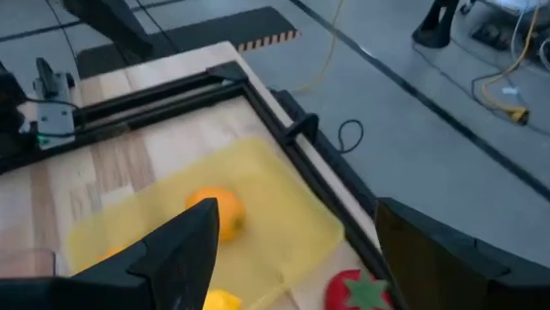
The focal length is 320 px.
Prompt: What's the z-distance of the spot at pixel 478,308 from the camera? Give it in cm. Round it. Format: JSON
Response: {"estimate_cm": 6}

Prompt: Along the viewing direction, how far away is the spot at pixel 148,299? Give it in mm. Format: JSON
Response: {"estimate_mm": 57}

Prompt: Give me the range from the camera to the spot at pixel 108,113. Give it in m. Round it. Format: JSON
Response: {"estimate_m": 0.54}

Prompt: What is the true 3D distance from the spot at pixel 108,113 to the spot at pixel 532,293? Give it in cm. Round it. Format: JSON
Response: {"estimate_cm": 59}

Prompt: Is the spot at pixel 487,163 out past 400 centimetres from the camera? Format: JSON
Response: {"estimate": false}

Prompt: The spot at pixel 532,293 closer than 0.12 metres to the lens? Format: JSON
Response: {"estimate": true}

